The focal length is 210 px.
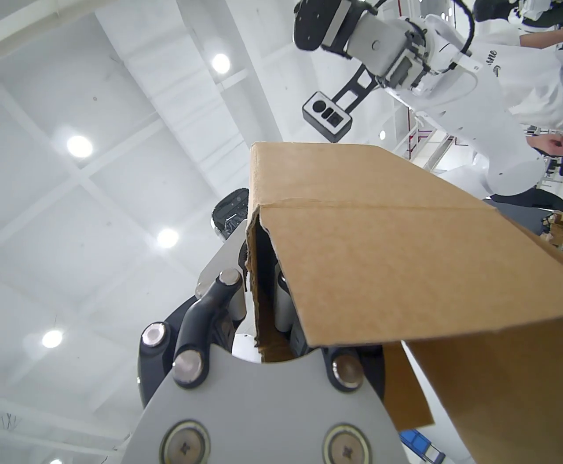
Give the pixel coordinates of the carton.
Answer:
(374,264)

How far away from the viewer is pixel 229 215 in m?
0.56

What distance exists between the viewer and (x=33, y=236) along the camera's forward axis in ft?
7.45

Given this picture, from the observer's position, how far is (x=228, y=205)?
0.58 metres
